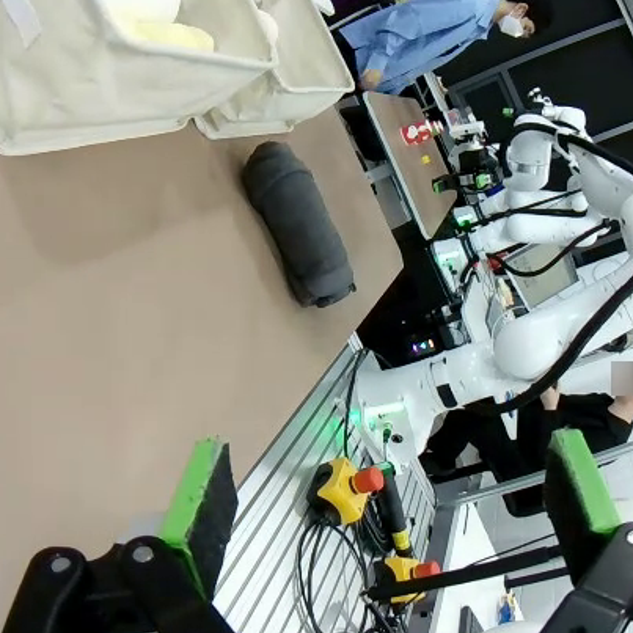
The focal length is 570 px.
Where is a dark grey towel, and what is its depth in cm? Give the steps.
Location: (280, 187)
Endpoints: (260, 144), (335, 302)
Apparent size = sqrt((335 - 260)^2 + (302 - 144)^2) = 175 px
Physical size ≈ 21.4 cm
Distance from the camera = focal length * physical size / apparent size = 570 * 21.4 / 175 = 69.7 cm
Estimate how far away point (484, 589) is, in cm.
115.2
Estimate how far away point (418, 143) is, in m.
2.485
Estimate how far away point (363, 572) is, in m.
0.854
